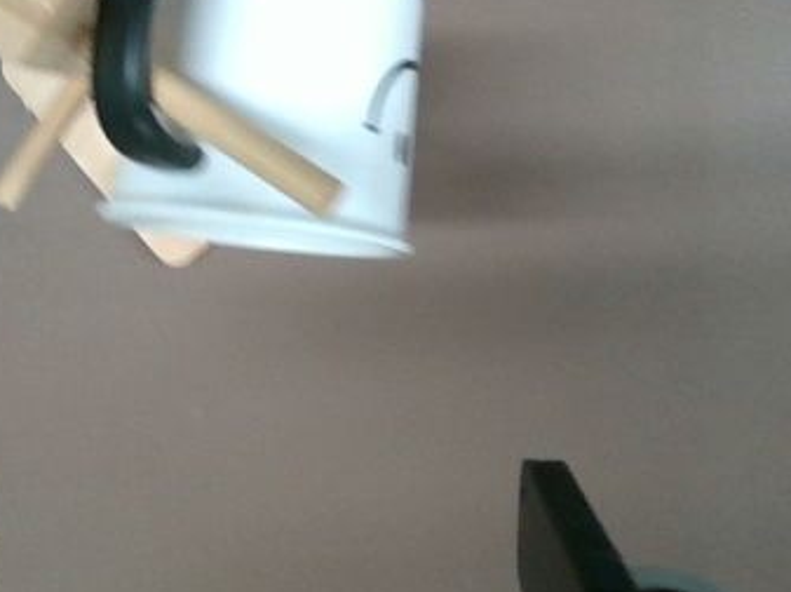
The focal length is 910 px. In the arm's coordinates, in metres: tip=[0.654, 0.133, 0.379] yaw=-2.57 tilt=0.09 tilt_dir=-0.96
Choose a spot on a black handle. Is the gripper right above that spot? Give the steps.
Black handle: pixel (123, 27)
Going straight down, the gripper lands at: (297, 269)
Error right in the image ≈ -0.034 m
Error up in the image ≈ 0.097 m
Image right, in the arm's axes = (cos(yaw), sin(yaw)) = (cos(-2.57), sin(-2.57)) = (-0.841, -0.541)
Image up, in the arm's axes = (-sin(yaw), cos(yaw)) = (0.541, -0.841)
Move = error right × image right + error up × image up = -0.034 × (-0.841, -0.541) + 0.097 × (0.541, -0.841) = (0.081, -0.063) m
New position = tip + move = (0.654, 0.133) + (0.081, -0.063) = (0.735, 0.070) m
Length of the move = √(0.081² + (-0.063)²) = 0.103 m
Lined up (within 0.02 m)? 0.103 ≥ 0.02, so no
